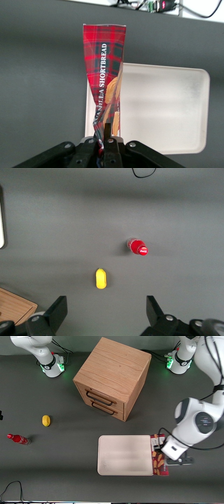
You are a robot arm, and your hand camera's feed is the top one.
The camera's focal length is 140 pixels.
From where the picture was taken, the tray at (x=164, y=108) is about 16.7 inches away.
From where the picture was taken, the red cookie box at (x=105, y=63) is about 4.9 inches away.
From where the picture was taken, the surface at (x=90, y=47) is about 4.9 inches away.
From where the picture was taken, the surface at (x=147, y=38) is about 16.1 inches away.
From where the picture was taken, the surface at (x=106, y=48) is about 4.9 inches away.
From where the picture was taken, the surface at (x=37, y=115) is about 14.1 inches away.
